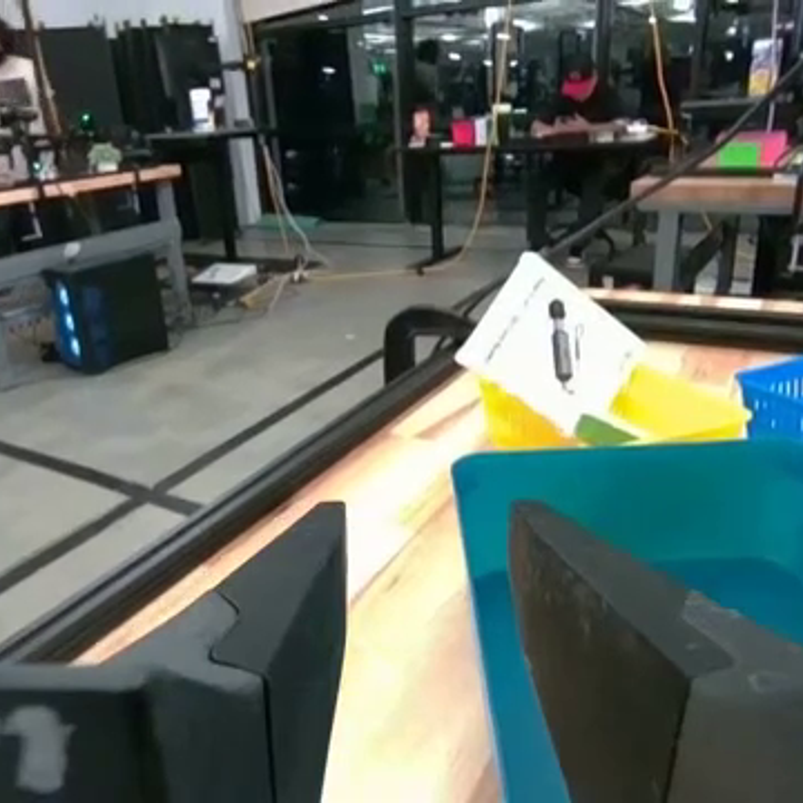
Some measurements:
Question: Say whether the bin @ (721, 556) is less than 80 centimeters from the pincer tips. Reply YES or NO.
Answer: YES

